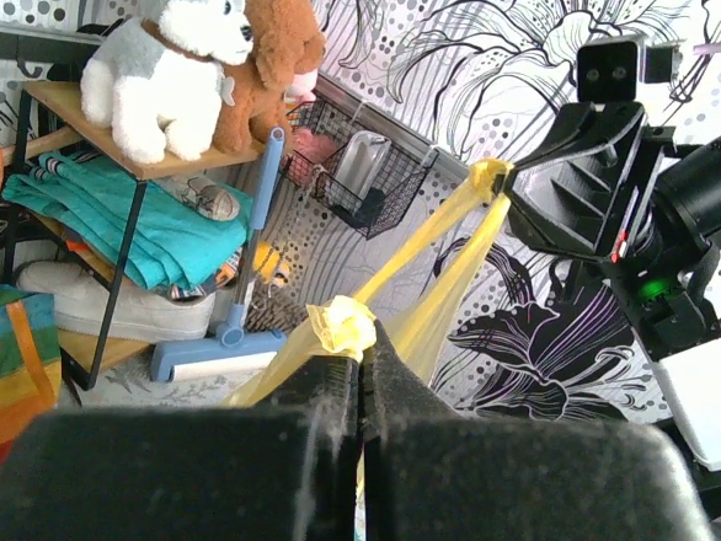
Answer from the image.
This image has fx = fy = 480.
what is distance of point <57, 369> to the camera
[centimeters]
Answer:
66 cm
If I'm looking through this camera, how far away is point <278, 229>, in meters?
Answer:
1.09 m
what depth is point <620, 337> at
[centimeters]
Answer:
78 cm
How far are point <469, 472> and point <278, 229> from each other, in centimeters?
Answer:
108 cm
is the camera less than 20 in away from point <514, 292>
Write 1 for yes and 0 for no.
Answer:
0
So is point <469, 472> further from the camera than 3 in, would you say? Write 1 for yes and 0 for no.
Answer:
0
